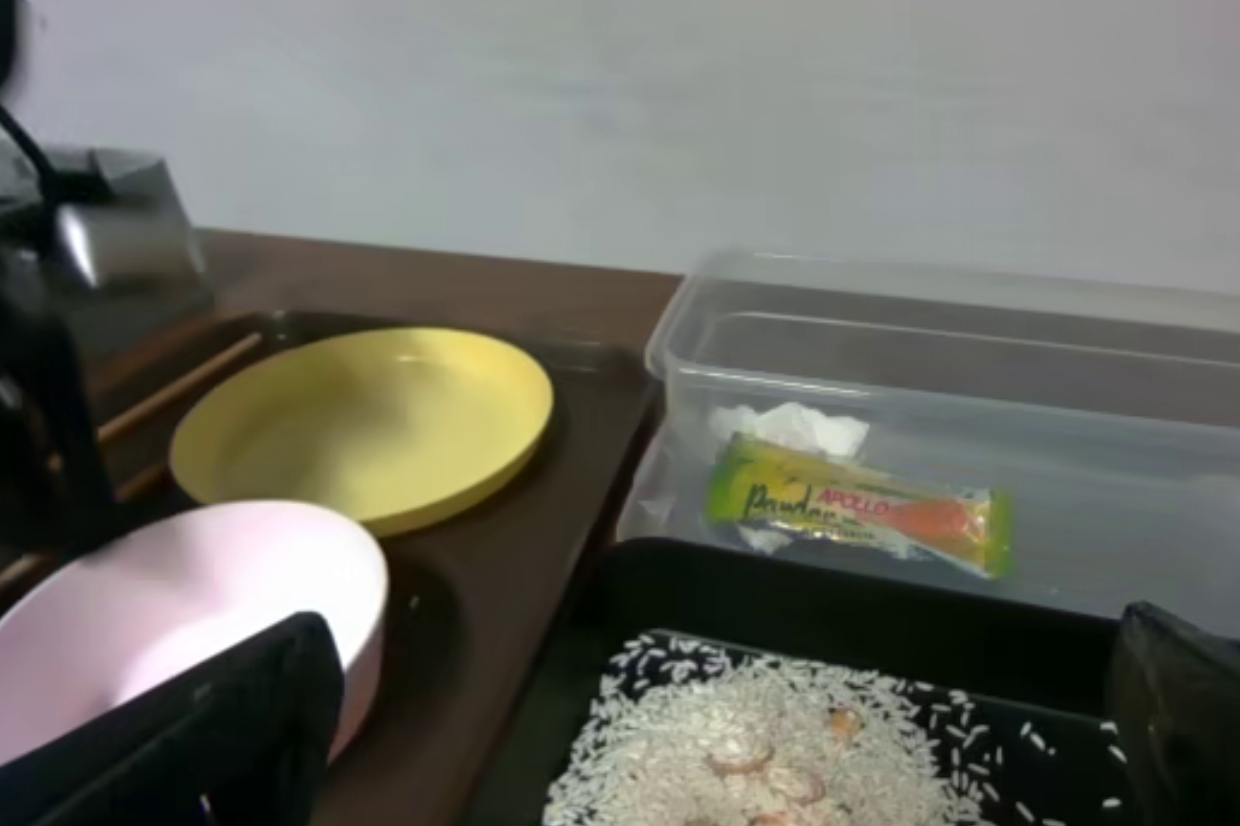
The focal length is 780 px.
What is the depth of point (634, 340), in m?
0.523
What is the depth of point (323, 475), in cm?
38.6
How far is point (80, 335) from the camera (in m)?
0.480
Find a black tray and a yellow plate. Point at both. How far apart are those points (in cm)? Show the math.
Black tray: at (1022, 653), depth ≈ 27.6 cm
Yellow plate: at (381, 422), depth ≈ 42.7 cm
Difference in the image plane ≈ 30.0 cm
Depth difference = 42.7 - 27.6 = 15.1 cm
Total distance = √(difference in the image plane² + depth difference²) = √(30.0² + 15.1²) = 33.6 cm
